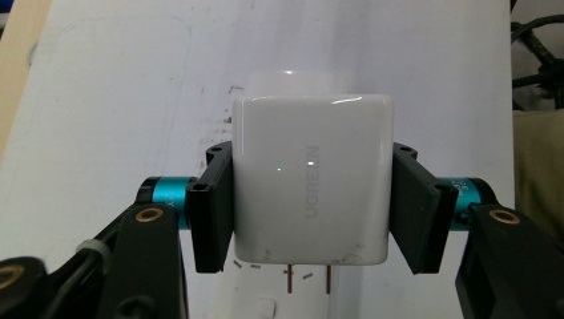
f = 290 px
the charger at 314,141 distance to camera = 9 centimeters.
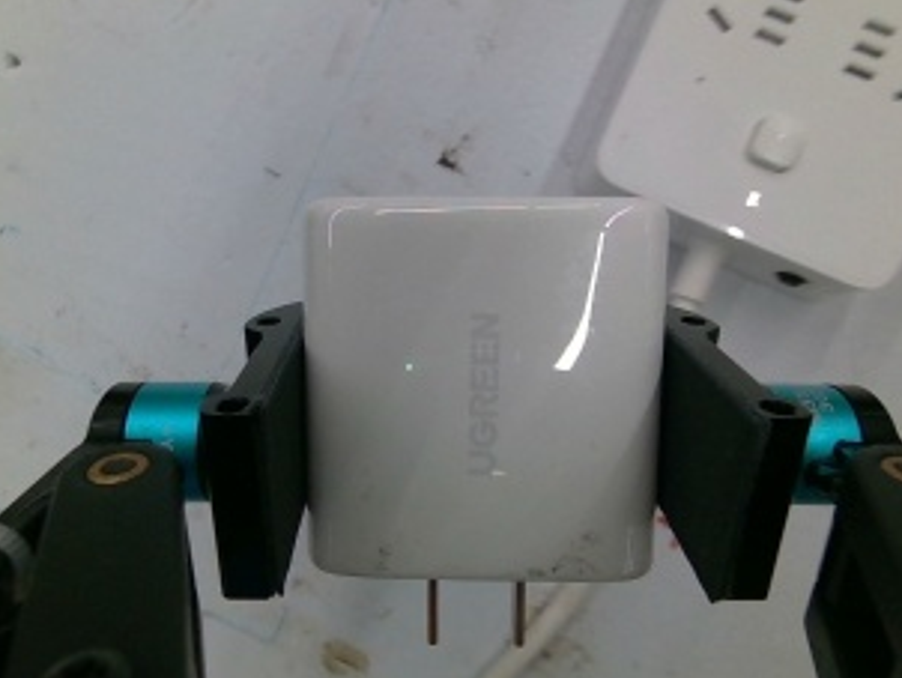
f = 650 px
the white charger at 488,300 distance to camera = 9 centimeters.
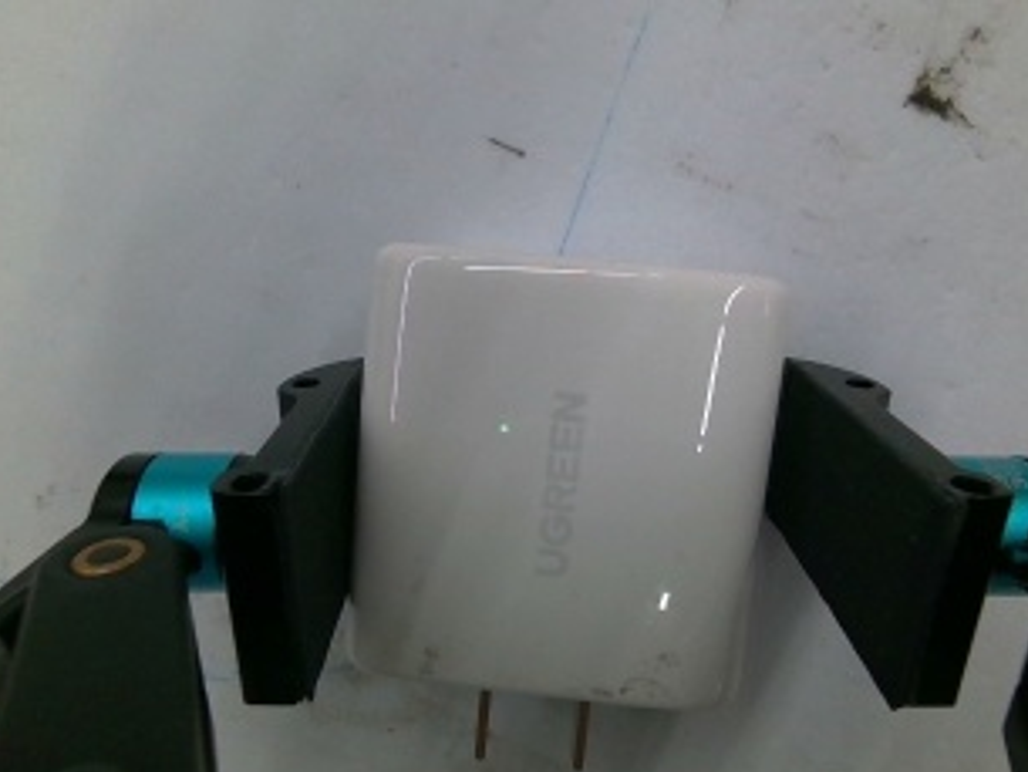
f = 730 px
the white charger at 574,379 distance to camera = 8 centimeters.
